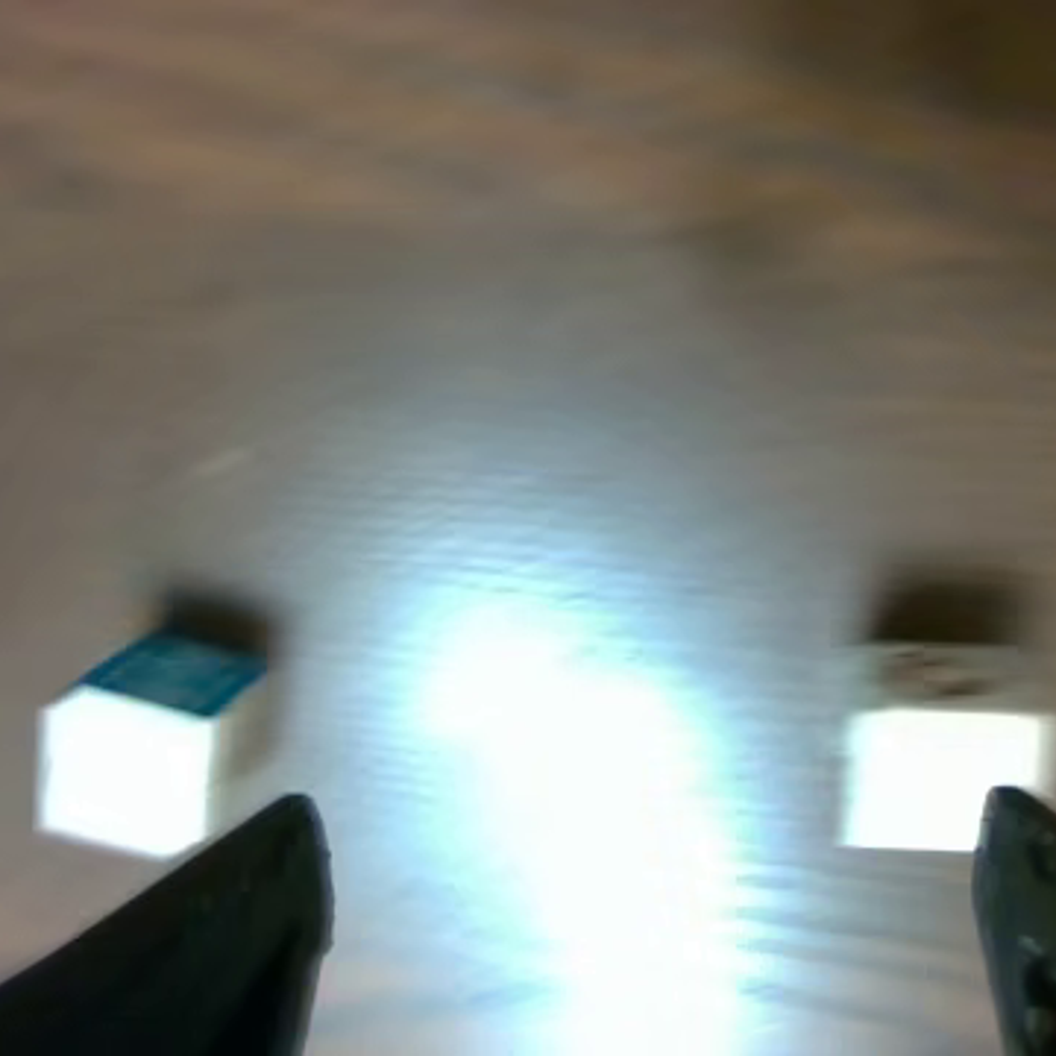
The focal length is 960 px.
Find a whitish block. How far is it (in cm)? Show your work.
Pixel: (145, 731)
Opposite edges: (121, 850), (171, 635)
Span in pixels = sqrt((171 - 121)**2 + (850 - 635)**2) = 221 px
True span ~ 4.5 cm
Depth = focal length * true span / span in pixels = 960 * 4.5 / 221 = 19.5 cm
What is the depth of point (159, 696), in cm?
19.4
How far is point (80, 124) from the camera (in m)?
0.185
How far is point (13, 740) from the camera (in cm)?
22.6
